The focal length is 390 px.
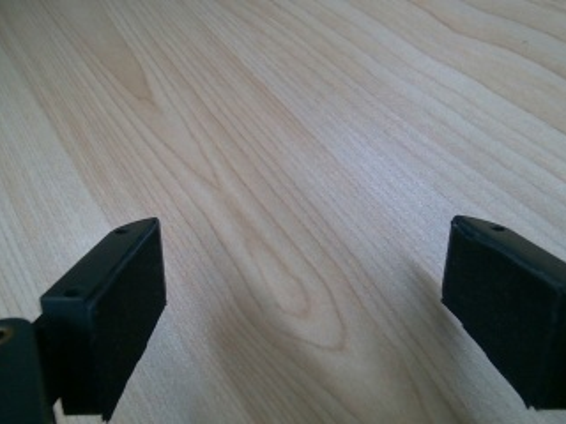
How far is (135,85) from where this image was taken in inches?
6.27

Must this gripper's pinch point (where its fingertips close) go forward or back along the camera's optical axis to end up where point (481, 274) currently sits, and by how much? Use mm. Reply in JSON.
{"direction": "back", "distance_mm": 34}

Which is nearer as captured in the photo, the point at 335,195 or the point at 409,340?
the point at 409,340

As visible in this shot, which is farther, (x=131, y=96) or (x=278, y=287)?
(x=131, y=96)

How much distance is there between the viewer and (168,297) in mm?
121

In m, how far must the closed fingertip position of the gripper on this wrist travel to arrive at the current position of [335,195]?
0.023

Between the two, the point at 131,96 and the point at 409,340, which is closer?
the point at 409,340

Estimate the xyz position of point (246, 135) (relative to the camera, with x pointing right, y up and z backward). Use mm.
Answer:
(-14, 28, -142)

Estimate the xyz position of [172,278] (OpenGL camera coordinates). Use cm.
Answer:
(-3.6, -2.2, -12.4)

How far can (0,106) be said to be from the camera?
165 mm

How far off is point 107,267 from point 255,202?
2.63 inches

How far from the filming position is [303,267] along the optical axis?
0.119 m

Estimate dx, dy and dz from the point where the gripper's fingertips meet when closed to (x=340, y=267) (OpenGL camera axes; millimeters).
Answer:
(12, -11, -5)

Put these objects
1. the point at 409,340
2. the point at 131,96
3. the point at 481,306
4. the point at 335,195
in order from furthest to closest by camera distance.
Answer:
the point at 131,96 → the point at 335,195 → the point at 409,340 → the point at 481,306

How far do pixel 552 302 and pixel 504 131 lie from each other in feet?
0.278

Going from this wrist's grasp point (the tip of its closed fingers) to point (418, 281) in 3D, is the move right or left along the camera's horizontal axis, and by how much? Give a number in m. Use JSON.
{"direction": "right", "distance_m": 0.034}

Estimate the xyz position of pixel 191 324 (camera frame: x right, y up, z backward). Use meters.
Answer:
(-0.028, -0.034, -0.117)

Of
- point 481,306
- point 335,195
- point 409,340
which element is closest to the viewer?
point 481,306

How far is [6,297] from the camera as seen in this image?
0.422 feet

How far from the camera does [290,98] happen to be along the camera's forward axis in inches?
5.74

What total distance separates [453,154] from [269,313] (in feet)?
0.259

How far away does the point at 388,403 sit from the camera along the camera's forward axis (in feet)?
0.334

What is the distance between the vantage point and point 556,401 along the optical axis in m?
0.065

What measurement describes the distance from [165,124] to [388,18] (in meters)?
0.099

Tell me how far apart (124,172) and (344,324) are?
0.096 metres

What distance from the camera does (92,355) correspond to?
0.197 ft
